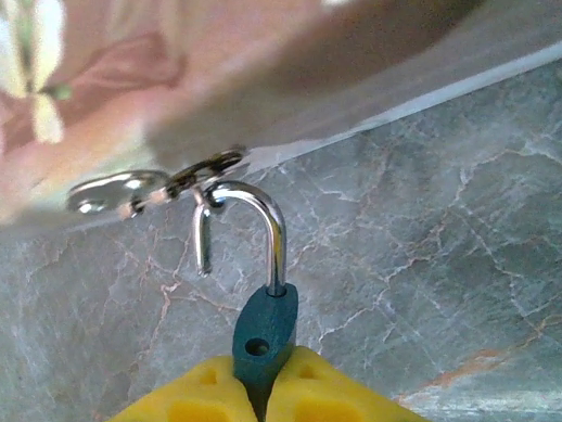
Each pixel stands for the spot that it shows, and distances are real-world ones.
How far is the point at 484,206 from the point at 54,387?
295mm

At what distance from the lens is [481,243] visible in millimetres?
111

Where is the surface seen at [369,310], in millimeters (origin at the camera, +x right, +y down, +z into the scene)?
(27, 31, 132)

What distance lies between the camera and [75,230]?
0.748 ft

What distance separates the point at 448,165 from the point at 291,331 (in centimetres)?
6.1

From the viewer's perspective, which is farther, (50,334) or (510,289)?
(50,334)

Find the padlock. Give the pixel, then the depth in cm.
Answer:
(264, 335), 8.2 cm

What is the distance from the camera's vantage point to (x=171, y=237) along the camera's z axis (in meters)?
0.181

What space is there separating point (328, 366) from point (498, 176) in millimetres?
63

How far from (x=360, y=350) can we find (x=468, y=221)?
5.4 cm

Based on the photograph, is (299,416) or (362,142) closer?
(299,416)

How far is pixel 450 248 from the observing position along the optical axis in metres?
0.115

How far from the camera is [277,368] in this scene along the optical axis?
8.1 centimetres

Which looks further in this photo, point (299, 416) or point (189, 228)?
point (189, 228)

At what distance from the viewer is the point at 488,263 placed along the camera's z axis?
0.110m

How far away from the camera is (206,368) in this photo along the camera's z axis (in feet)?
0.269

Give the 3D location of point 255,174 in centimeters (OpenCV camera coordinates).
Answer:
(-0.9, -1.3, 14.9)

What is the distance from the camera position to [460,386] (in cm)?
12.0
